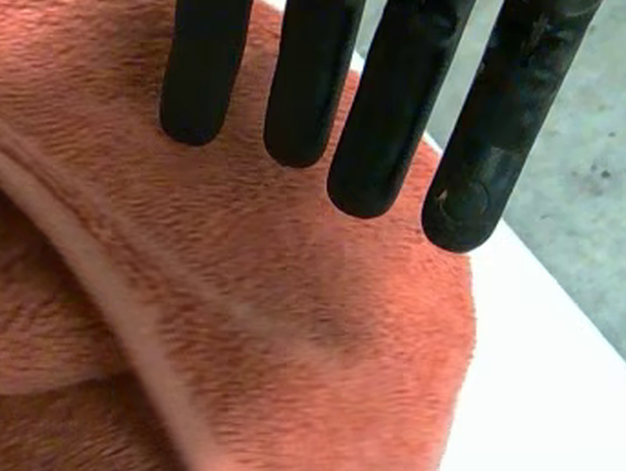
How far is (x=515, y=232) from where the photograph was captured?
1.962 feet

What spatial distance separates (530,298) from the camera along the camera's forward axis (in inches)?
20.10

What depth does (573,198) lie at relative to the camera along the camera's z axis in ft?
1.90

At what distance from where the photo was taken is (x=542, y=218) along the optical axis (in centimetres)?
59.0
